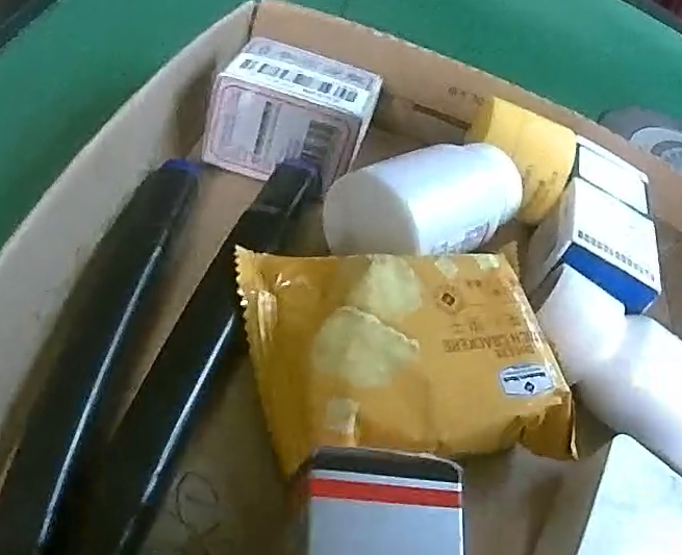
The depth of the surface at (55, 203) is 12.3 cm.
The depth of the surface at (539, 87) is 33.1 cm.
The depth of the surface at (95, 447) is 11.8 cm.
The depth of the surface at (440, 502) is 10.5 cm.
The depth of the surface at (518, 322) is 14.2 cm.
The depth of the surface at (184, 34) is 25.6 cm.
